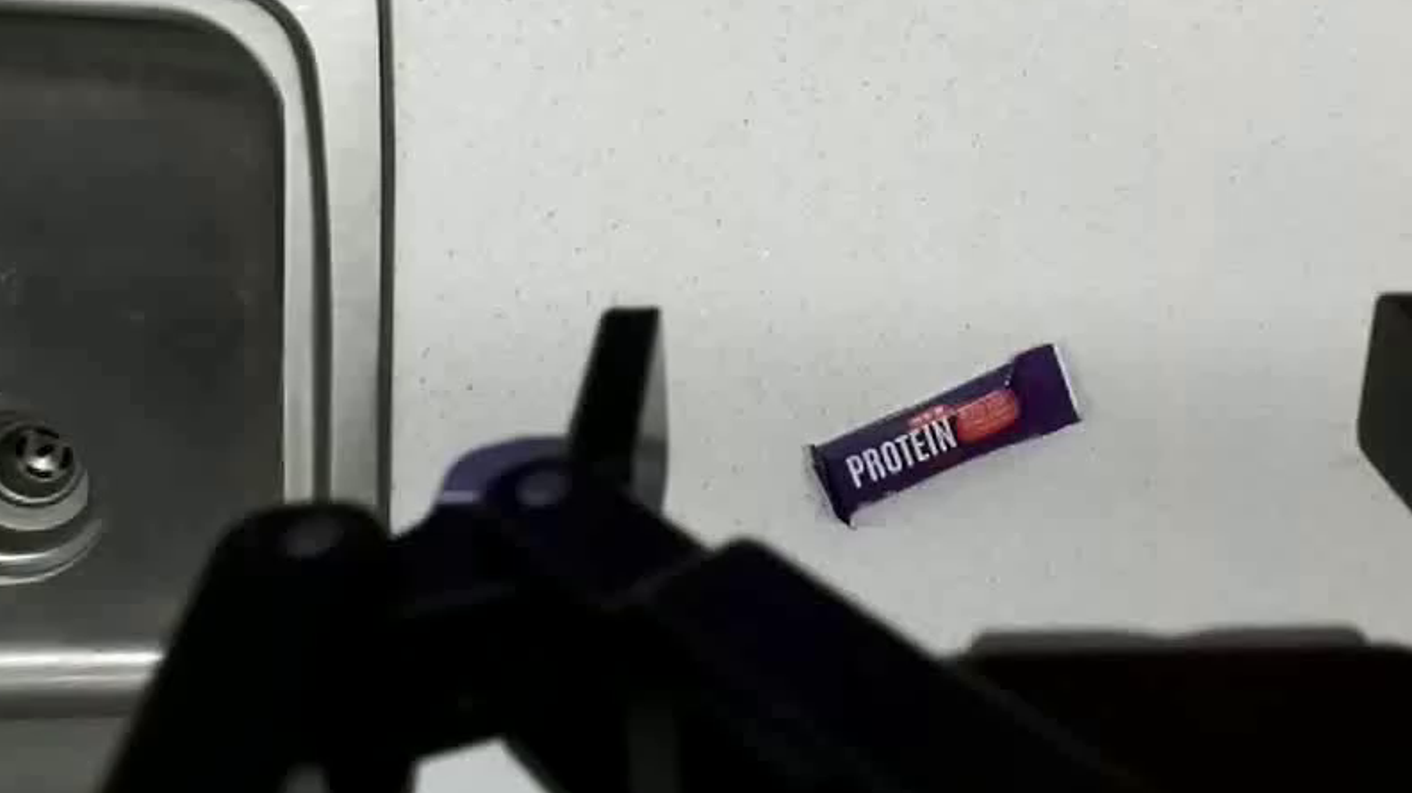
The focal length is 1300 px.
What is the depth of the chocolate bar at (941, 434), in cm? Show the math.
Real size ≈ 13.9 cm
Endpoints: (823, 487), (1067, 379)
Apparent size = √((1067 − 823)² + (487 − 379)²) = 267 px
Distance from the camera = focal length × real size ÷ apparent size = 1300 × 13.9 ÷ 267 = 67.7 cm
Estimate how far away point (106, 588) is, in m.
0.76
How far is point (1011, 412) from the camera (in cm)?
67.2
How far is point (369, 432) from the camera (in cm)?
63.6
